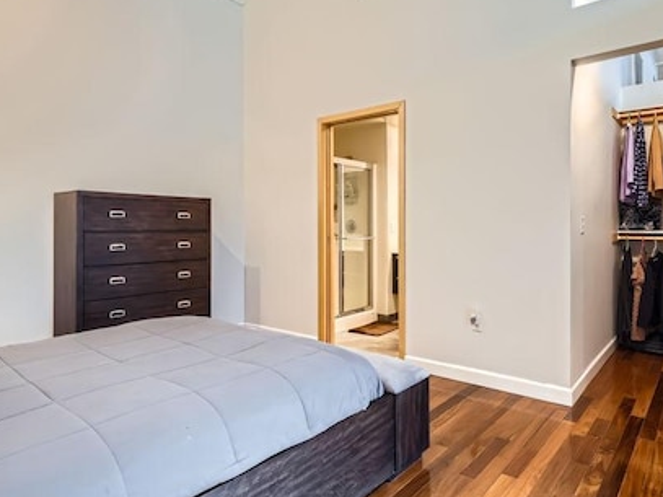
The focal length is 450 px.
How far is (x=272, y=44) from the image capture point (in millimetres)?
4242

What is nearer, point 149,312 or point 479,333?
point 479,333

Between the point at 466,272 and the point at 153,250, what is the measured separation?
226 centimetres

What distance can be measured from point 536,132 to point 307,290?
2.27m

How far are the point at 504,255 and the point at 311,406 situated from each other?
177cm

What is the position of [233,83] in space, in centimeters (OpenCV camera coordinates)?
(-92, -160, 451)

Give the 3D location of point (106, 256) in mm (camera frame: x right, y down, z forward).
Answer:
(-1484, 52, 3226)

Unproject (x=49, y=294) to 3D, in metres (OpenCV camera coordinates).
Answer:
(-1.95, 0.32, 3.42)

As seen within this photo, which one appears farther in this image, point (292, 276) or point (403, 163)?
point (292, 276)

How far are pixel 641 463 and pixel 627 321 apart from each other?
2.07 meters

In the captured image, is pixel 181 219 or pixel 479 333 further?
pixel 181 219

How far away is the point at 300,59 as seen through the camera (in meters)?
3.96

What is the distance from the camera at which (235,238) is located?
453 centimetres

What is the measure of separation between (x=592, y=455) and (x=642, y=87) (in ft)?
11.2

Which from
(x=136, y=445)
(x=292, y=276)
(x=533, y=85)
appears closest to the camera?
(x=136, y=445)

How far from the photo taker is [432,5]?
9.97ft

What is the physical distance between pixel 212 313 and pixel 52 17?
8.36 ft

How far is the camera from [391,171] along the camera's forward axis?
16.8 feet

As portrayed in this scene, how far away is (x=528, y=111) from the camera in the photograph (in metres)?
2.60

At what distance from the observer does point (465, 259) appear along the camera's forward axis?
293 cm

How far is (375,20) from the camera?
3.38m

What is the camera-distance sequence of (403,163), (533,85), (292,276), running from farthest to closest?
(292,276)
(403,163)
(533,85)

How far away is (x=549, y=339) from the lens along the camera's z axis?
2.56 meters
